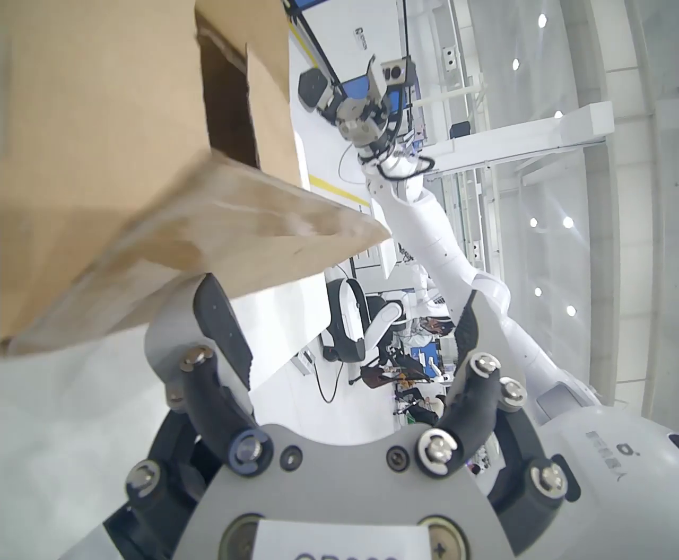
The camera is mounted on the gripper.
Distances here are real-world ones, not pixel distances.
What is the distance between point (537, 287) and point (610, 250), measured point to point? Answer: Approx. 229 cm
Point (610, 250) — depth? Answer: Approx. 526 cm
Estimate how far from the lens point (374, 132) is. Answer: Approx. 37 cm
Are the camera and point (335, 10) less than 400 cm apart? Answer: Yep
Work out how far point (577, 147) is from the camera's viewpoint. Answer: Approx. 558 cm
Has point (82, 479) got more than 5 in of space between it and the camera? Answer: Yep
